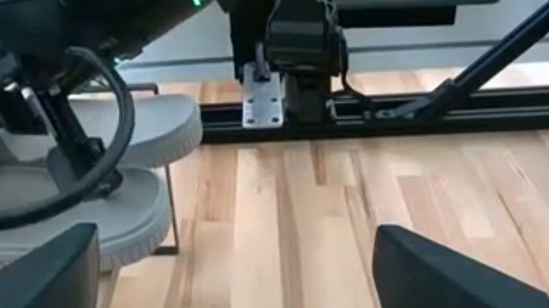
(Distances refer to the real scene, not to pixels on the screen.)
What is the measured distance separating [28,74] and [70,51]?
26 mm

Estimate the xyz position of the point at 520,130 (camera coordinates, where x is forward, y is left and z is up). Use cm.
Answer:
(79.1, -31.4, 3.1)

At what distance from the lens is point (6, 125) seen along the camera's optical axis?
313mm

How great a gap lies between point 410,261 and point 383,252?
0.011 metres

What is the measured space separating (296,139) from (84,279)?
725 mm

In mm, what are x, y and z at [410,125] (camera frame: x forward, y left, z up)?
(800, -178, 39)

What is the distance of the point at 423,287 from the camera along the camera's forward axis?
9.2 centimetres

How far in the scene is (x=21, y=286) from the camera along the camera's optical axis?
0.240 ft

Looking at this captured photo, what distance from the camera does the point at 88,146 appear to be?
31.9 cm

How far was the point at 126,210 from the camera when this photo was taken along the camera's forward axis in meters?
0.331

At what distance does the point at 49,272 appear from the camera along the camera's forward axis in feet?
0.257

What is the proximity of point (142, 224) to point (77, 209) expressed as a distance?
44 mm

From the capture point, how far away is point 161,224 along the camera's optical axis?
1.095ft

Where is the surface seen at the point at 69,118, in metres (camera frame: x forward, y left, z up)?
(0.314, 0.119, 0.021)

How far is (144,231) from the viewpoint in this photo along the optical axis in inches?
12.73

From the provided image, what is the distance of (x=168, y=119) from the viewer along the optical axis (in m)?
0.504

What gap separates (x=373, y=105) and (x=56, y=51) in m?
0.583

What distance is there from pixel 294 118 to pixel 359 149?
3.77 inches
